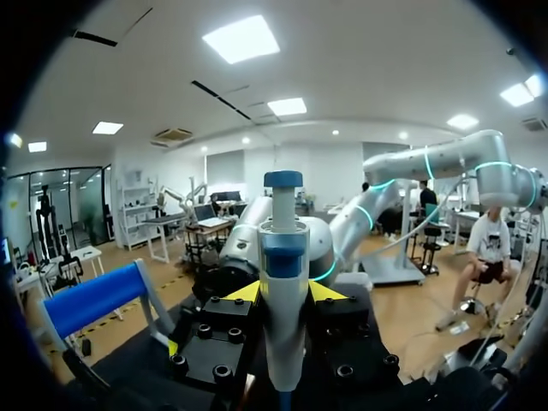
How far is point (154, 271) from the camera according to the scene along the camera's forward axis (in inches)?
90.88

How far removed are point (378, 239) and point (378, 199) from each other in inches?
147.36

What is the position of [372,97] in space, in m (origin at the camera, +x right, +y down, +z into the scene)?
(1.425, -1.869, 2.204)

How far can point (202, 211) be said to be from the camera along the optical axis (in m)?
2.325

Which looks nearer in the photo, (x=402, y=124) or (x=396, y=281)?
(x=396, y=281)

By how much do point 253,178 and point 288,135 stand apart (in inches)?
76.62

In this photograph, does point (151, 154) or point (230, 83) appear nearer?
point (230, 83)

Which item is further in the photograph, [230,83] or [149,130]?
[149,130]

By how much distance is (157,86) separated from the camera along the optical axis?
146.0 centimetres

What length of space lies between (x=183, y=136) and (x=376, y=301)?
4.853 metres

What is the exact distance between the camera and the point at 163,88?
1570 millimetres

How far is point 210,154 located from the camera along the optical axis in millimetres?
5996

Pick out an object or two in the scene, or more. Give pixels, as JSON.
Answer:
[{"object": "pipette", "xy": [282, 283]}]

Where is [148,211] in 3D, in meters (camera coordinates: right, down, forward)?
(-3.598, -0.083, 3.916)

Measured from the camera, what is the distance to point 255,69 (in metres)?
1.657

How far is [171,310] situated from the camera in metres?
0.497

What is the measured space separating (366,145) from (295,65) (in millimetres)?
3944

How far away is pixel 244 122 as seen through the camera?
11.411 feet
